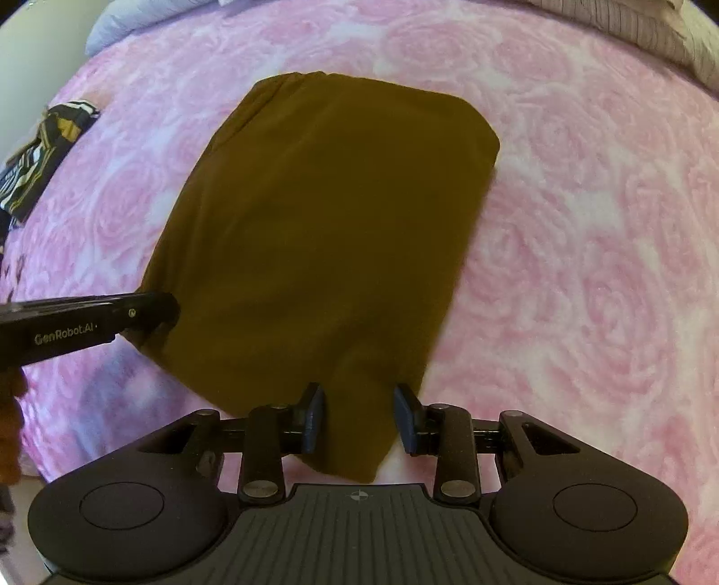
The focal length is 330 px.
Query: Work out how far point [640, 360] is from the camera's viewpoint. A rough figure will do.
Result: Approximately 7 inches
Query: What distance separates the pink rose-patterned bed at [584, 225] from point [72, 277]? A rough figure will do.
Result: Approximately 19 inches
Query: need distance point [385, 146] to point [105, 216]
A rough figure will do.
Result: Approximately 12 inches
